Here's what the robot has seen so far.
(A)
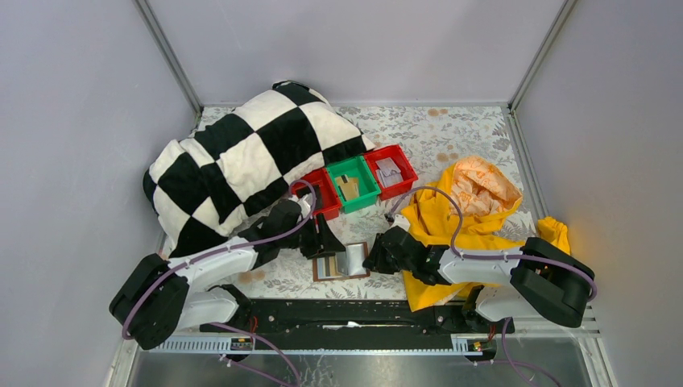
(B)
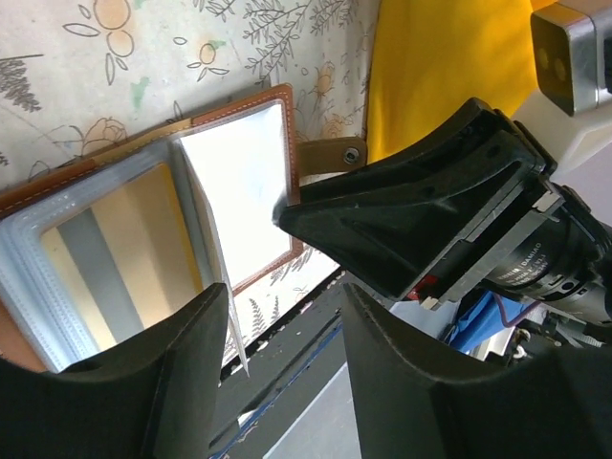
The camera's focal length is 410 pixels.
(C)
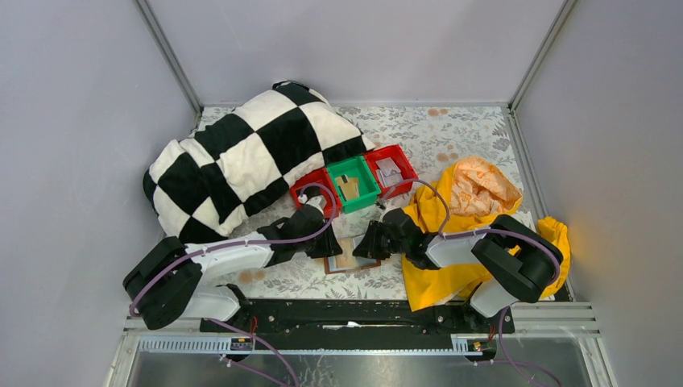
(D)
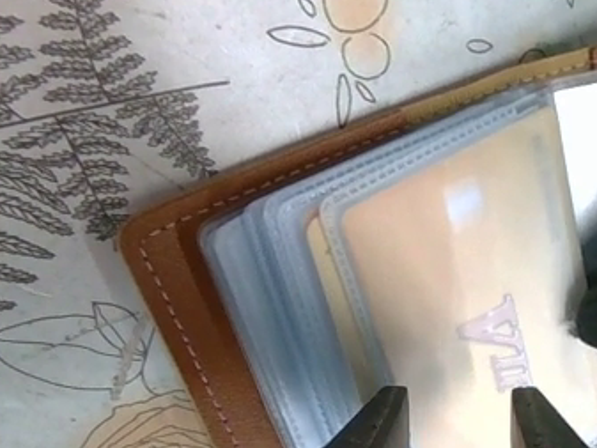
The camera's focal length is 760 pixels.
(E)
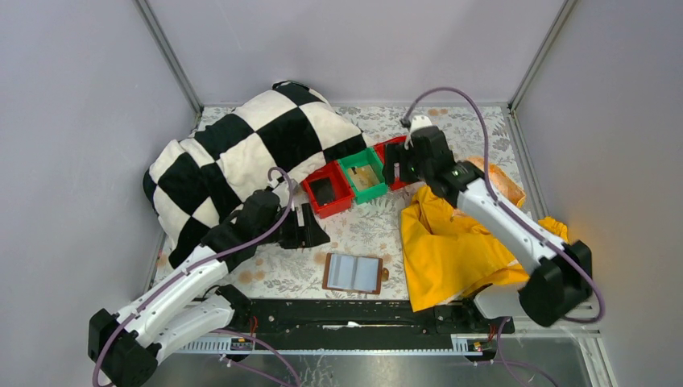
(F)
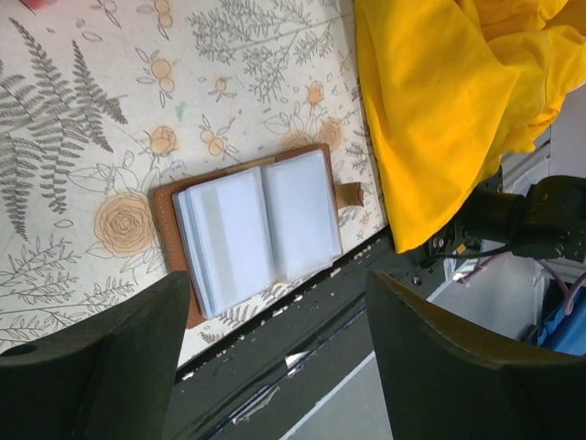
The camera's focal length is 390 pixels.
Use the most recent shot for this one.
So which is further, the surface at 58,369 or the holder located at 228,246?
The holder located at 228,246.
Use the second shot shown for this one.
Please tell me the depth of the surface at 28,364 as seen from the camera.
144 millimetres.
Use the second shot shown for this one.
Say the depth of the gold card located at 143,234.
167 millimetres.
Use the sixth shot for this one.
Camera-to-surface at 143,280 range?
257 millimetres.
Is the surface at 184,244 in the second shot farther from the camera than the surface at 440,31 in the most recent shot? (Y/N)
N.
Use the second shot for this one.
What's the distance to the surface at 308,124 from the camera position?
243 millimetres.
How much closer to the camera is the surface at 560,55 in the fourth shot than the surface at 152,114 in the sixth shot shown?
84 millimetres.
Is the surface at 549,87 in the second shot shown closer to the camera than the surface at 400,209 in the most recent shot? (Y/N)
Y.
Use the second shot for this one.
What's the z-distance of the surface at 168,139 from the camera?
166 millimetres.
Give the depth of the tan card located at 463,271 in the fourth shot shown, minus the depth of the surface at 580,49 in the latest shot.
-257 millimetres.
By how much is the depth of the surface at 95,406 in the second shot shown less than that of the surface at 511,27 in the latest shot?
342 millimetres.
